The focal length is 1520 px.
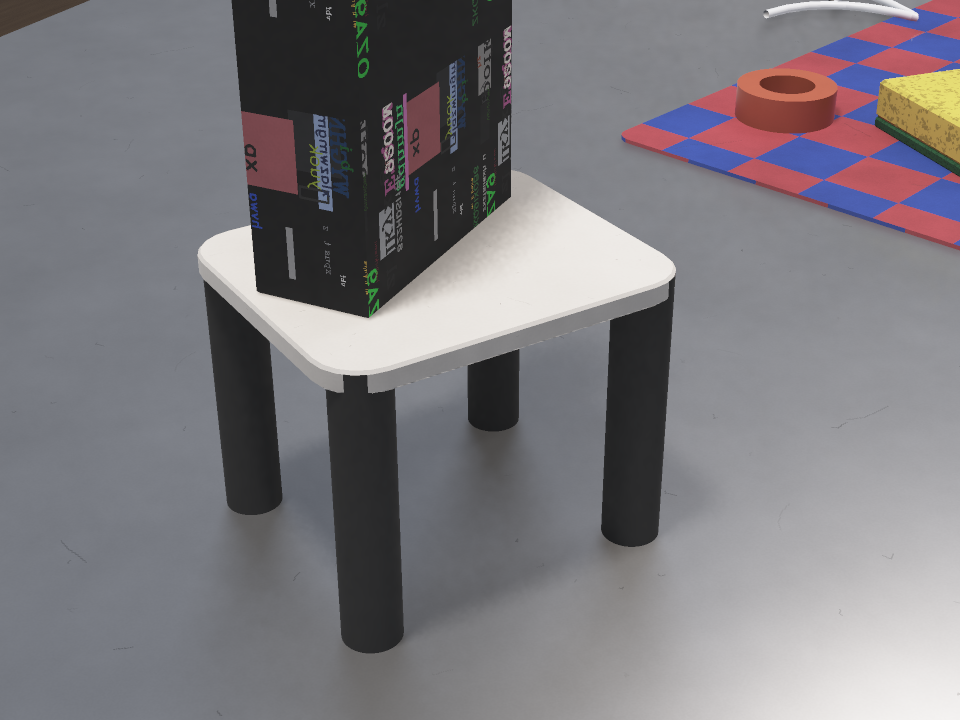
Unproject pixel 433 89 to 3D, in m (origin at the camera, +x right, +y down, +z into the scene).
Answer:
(-0.014, -0.082, 0.460)

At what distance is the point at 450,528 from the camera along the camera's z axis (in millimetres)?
536

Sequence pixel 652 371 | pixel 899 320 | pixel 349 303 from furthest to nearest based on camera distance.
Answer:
1. pixel 899 320
2. pixel 652 371
3. pixel 349 303

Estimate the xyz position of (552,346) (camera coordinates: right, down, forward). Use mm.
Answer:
(31, -6, 650)

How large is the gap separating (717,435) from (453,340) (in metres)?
0.179

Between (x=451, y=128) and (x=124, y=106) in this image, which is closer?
(x=451, y=128)

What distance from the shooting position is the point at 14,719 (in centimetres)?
45.3

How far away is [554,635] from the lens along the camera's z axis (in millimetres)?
485

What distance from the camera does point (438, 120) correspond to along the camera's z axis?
46.8 centimetres

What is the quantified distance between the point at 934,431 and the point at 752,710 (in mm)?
182

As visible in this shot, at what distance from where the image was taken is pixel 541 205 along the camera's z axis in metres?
0.528

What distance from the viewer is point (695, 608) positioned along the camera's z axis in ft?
1.630

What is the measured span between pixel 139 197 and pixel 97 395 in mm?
202

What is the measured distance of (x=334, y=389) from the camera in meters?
0.432

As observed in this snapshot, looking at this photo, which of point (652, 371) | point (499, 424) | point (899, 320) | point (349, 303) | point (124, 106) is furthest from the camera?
point (124, 106)

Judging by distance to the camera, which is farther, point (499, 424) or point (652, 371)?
point (499, 424)

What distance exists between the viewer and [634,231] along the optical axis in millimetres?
752

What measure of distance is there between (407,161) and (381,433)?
0.083 meters

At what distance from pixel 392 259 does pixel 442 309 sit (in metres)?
0.021

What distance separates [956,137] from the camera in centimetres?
79.9

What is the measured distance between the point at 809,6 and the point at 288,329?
0.717 metres

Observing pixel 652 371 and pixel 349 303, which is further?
pixel 652 371

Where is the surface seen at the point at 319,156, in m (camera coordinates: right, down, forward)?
(-0.046, -0.058, 0.436)
